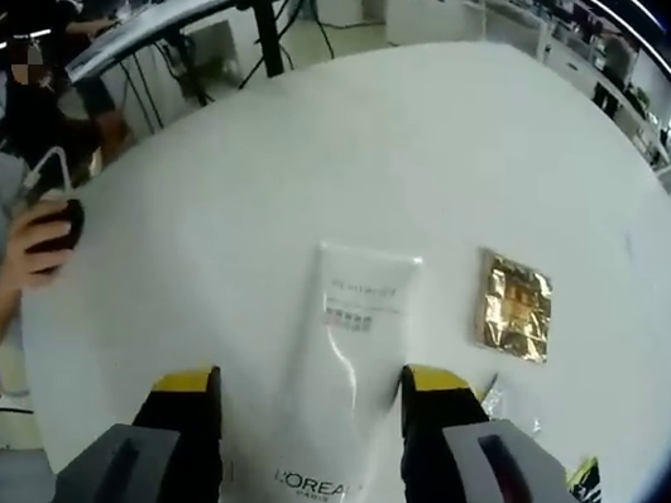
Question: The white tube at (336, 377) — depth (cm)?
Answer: 13 centimeters

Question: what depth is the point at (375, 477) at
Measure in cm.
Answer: 10 centimeters

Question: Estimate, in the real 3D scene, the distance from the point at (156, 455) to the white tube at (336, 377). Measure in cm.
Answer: 10 centimeters

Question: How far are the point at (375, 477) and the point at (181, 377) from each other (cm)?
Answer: 11 centimeters

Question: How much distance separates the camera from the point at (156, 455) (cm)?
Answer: 4 centimeters

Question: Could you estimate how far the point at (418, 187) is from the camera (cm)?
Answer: 19 centimeters

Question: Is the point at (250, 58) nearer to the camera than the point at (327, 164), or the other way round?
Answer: The point at (327, 164)

